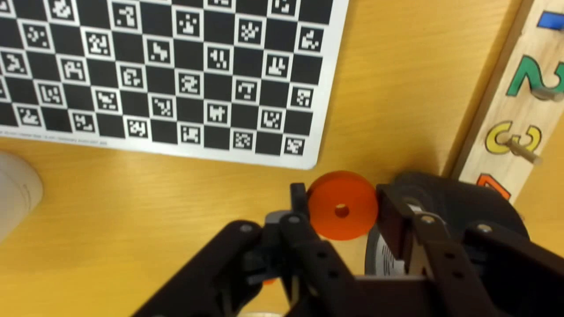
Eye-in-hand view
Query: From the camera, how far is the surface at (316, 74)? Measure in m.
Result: Approximately 0.223 m.
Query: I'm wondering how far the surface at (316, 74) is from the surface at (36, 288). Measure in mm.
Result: Around 350 mm, point to point.
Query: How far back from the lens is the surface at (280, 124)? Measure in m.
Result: Maybe 0.242 m.
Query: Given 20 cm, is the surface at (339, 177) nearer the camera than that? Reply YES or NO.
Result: YES
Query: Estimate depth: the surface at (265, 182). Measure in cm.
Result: 27.4 cm, roughly.
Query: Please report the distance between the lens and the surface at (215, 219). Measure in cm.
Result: Roughly 29.1 cm from the viewpoint.
